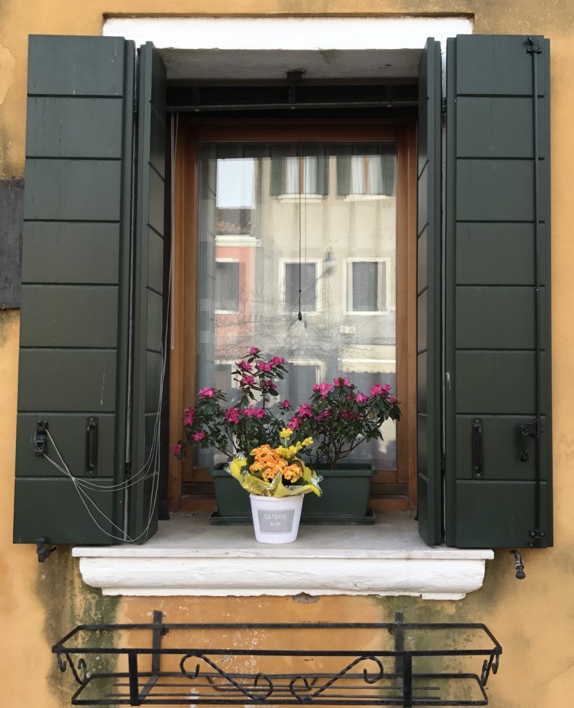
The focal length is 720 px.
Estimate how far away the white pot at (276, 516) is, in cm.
332.2
